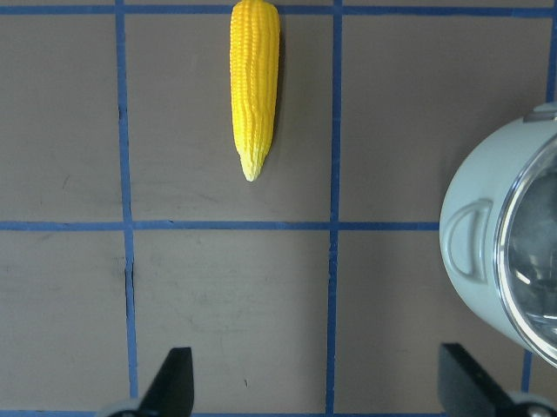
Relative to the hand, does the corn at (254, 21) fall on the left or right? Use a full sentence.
With the gripper as reference, the corn sits to the left.

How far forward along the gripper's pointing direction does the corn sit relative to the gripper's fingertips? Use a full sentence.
The forward offset of the corn from the gripper's fingertips along the tool axis is 26.1 cm.

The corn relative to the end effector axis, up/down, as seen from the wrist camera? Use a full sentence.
On the wrist cam picture, the corn is away from where the fingers aim, vertically, by 21.8 cm up.

